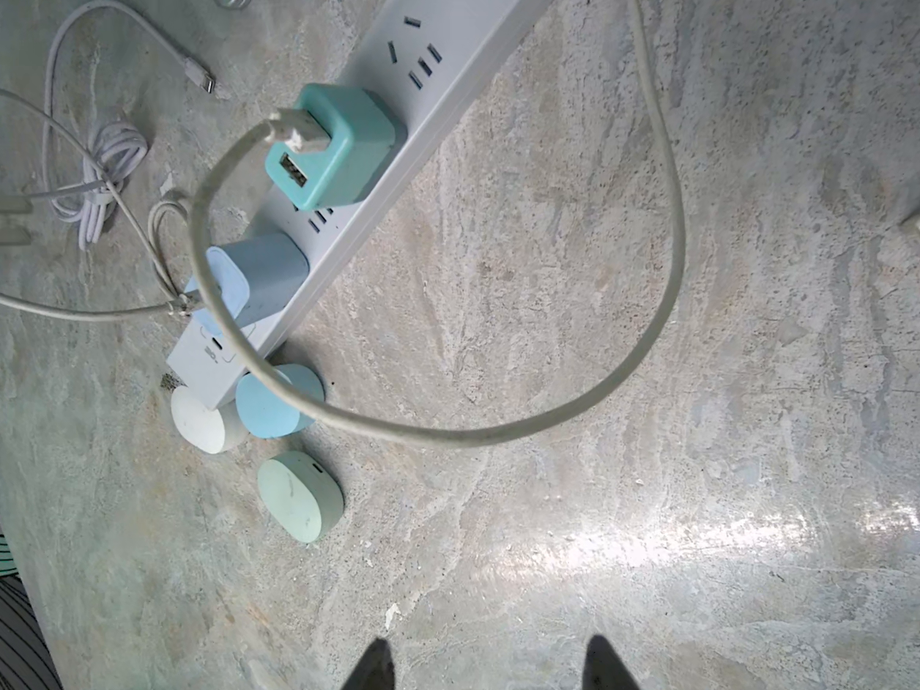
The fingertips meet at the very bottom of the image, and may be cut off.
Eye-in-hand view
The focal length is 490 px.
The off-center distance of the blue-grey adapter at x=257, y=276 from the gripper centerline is 112mm to the left.
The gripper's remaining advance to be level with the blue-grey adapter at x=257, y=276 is 180mm.
